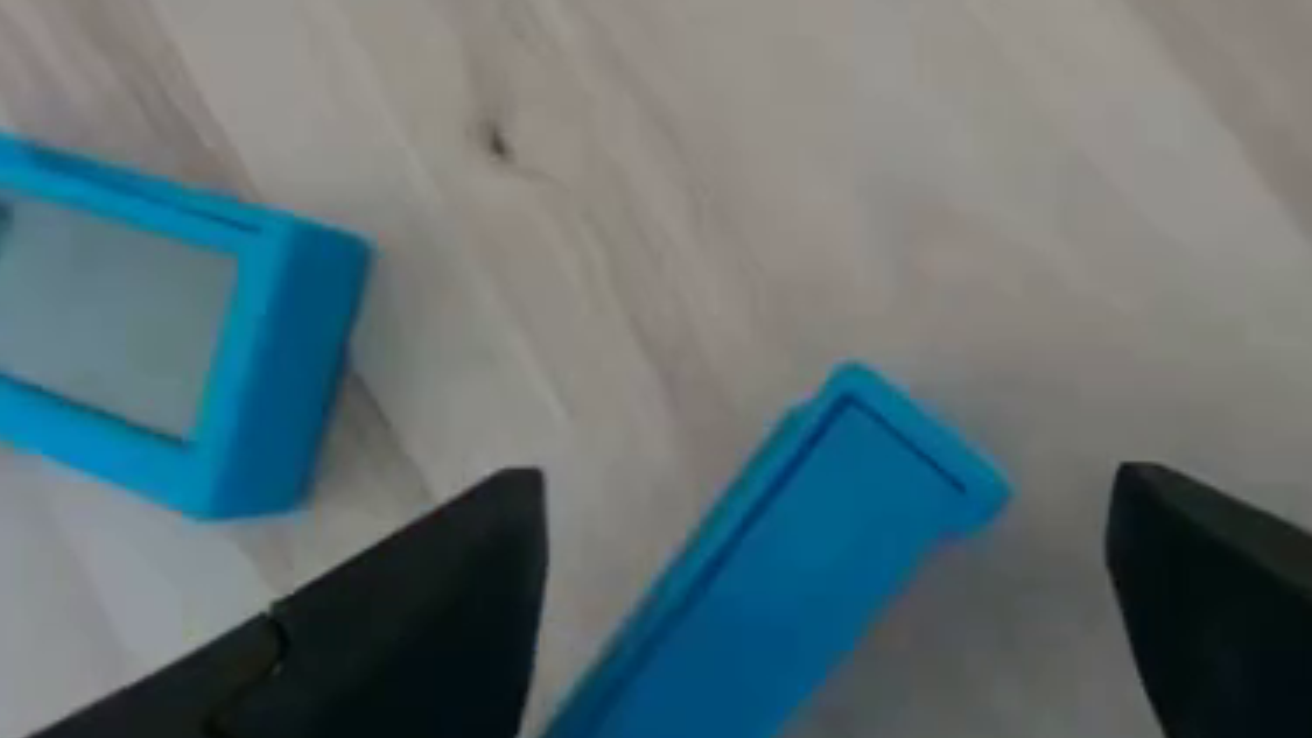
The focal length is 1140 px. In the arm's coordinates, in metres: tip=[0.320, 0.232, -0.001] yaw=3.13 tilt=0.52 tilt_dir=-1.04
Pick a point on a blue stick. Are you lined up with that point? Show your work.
Blue stick: pixel (743, 627)
Spot straight below the gripper: (846, 519)
Offset right in the picture ≈ -0.004 m
Offset up in the picture ≈ -0.007 m
Picture right, in the arm's axes = (cos(yaw), sin(yaw)) = (cos(3.13), sin(3.13)) = (-1.000, 0.012)
Picture up, in the arm's axes = (-sin(yaw), cos(yaw)) = (-0.012, -1.000)
Move = offset right * picture right + offset up * picture up = -0.004 * (-1.000, 0.012) + (-0.007) * (-0.012, -1.000) = (0.004, 0.007) m
New position = tip + move = (0.320, 0.232) + (0.004, 0.007) = (0.324, 0.239) m
Length of the move = sqrt(0.004^2 + 0.007^2) = 0.008 m
Lined up (within 0.02 m)? 0.008 < 0.02, so yes
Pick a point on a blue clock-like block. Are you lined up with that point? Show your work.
Blue clock-like block: pixel (82, 330)
Spot straight below the gripper: (846, 519)
Offset right in the picture ≈ -0.092 m
Offset up in the picture ≈ 0.019 m
Picture right, in the arm's axes = (cos(yaw), sin(yaw)) = (cos(3.13), sin(3.13)) = (-1.000, 0.012)
Picture up, in the arm's axes = (-sin(yaw), cos(yaw)) = (-0.012, -1.000)
Move = offset right * picture right + offset up * picture up = -0.092 * (-1.000, 0.012) + 0.019 * (-0.012, -1.000) = (0.092, -0.020) m
New position = tip + move = (0.320, 0.232) + (0.092, -0.020) = (0.412, 0.212) m
Length of the move = sqrt(0.092^2 + (-0.020)^2) = 0.094 m
Lined up (within 0.02 m)? 0.094 >= 0.02, so no
